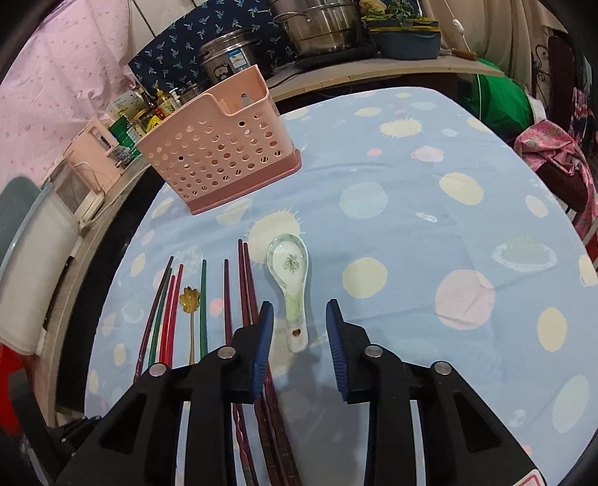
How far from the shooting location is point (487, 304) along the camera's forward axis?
0.396 feet

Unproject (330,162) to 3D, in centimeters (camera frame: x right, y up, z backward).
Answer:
(3.7, 11.0, -27.2)

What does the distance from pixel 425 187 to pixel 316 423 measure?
222 millimetres

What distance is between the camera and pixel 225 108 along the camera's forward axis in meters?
0.252

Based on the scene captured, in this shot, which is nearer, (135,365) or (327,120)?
(135,365)

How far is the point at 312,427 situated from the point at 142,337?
0.229 metres

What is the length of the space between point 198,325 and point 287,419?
127 mm

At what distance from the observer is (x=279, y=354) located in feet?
0.532

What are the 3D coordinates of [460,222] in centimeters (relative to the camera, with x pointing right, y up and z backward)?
(13.7, 2.5, -16.4)

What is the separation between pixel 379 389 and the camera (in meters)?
0.059

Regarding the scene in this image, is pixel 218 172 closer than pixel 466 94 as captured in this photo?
Yes

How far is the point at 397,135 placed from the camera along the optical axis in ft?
0.868

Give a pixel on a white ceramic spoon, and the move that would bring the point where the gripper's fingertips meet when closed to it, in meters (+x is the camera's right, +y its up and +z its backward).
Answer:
[293, 283], offset (-0.007, 0.010, -0.058)

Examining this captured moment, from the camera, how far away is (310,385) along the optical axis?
141mm

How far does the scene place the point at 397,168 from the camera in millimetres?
227

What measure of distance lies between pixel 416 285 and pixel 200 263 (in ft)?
0.749

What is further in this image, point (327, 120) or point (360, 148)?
point (327, 120)

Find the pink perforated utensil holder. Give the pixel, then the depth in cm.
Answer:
(221, 149), 25.2 cm

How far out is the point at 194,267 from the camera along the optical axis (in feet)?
0.844
